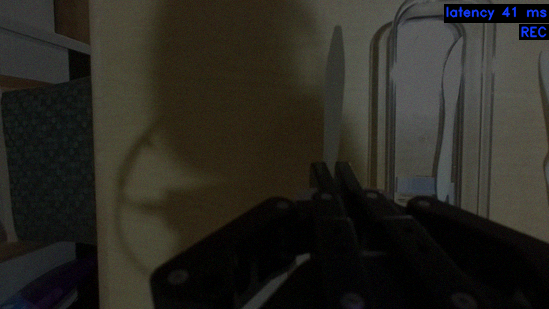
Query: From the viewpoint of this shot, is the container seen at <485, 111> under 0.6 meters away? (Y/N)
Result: Y
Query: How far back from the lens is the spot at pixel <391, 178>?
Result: approximately 0.33 meters
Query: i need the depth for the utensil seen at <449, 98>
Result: approximately 0.32 meters
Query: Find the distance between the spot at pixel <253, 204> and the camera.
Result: approximately 0.36 meters
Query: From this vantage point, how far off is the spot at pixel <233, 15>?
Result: approximately 0.35 meters
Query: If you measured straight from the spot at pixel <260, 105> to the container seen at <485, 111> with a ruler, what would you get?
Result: approximately 0.23 meters
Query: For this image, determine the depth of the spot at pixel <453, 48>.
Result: approximately 0.31 meters
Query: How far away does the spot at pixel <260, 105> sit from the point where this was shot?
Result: approximately 0.35 meters
